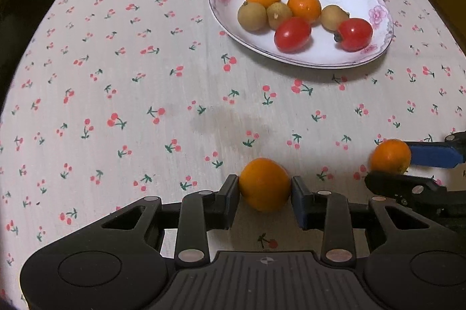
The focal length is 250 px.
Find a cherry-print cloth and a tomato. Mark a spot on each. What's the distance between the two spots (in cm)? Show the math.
Cherry-print cloth: at (132, 98), depth ≈ 19.2 cm
Tomato: at (292, 34), depth ≈ 20.2 cm
Difference across the image ≈ 14.7 cm
Depth difference = 20.2 - 19.2 = 1.0 cm
Straight-line distance = sqrt(difference across the image^2 + depth difference^2) = sqrt(14.7^2 + 1.0^2) = 14.7 cm
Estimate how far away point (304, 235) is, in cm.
16.5
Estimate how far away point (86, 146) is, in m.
0.169
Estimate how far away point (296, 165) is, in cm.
18.6
